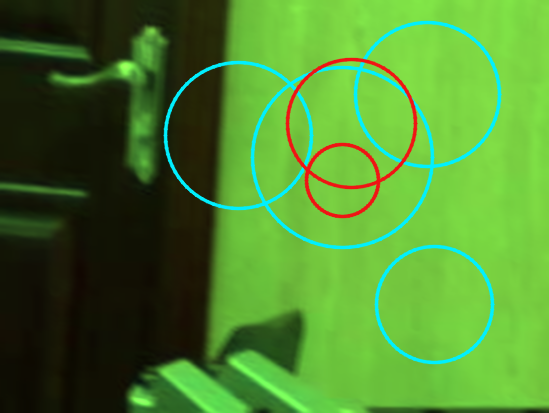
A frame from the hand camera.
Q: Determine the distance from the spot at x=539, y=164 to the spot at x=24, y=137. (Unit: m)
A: 0.684 m.
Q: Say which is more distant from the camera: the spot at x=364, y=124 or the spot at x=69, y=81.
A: The spot at x=69, y=81.
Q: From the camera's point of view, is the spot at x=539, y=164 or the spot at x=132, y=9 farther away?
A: The spot at x=132, y=9.
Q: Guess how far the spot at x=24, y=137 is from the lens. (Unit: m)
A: 1.010 m.
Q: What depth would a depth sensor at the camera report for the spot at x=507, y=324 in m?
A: 0.848 m.
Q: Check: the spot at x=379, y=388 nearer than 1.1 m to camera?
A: Yes.
